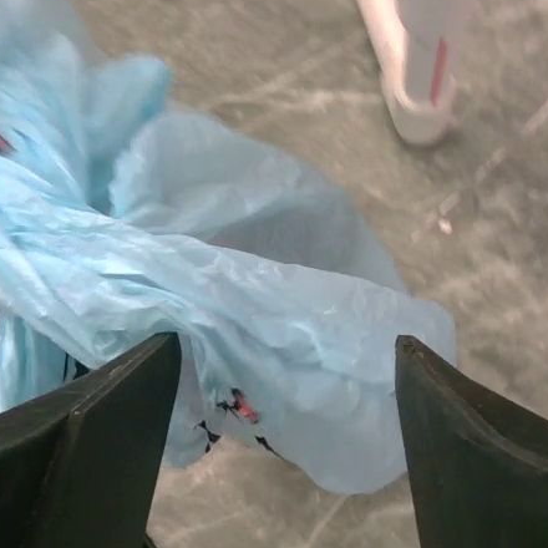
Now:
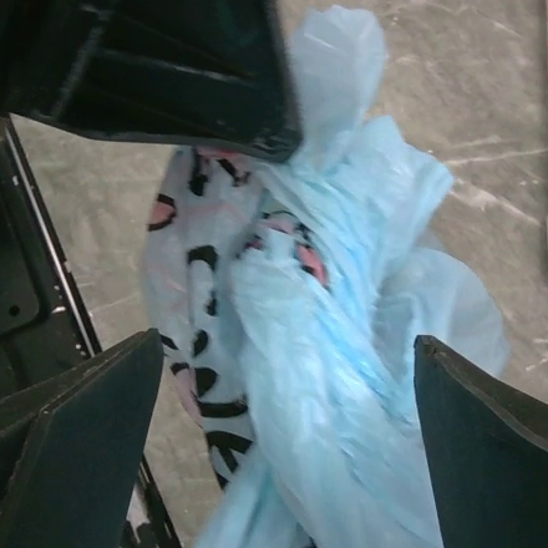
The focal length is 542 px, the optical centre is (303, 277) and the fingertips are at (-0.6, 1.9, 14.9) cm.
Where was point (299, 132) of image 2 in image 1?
out of view
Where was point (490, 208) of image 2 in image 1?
[329, 106]
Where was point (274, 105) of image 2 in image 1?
out of view
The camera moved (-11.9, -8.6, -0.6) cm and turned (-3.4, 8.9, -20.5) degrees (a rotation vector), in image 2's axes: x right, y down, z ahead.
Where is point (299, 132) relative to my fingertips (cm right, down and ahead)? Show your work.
Same point in image 1: out of view, so can't triangulate
Estimated depth ≈ 16.7 cm
Right of the camera = (x − centre x) × depth / focal length = (299 − 303) × 16.7 / 542 = -0.1 cm
Down from the camera = (y − centre y) × depth / focal length = (132 − 277) × 16.7 / 542 = -4.5 cm
From the fingertips = (right, down, depth) − fingertips = (-0.1, -4.5, 16.7) − (-0.6, 1.9, 14.9) = (0.5, -6.4, 1.8) cm
Between the fingers? no
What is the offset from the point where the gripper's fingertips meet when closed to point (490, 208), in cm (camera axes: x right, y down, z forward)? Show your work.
Same point in image 1: (329, 106)
Lens distortion: small
With the camera's turn undone = (329, 106) rotated by (3.4, -8.9, 20.5) degrees = (311, 77)
Shift in x = 311 − 490 = -179 px
Pixels from centre = 311 − 303 = 8 px
Depth = (focal length × move right − pixels from centre × move ahead) / shift = (542 × (-11.9) − 8 × (-0.6)) / (-179) = (-6449.8 − (-4.8)) / (-179) = -6445 / (-179) = 36.0 cm
Right of the camera = (x − centre x) × depth / focal length = (490 − 303) × 36.0 / 542 = 12.4 cm
Down from the camera = (y − centre y) × depth / focal length = (208 − 277) × 36.0 / 542 = -4.6 cm
From the fingertips = (right, down, depth) − fingertips = (12.4, -4.6, 36.0) − (-0.6, 1.9, 14.9) = (13.0, -6.5, 21.1) cm
Between the fingers? no
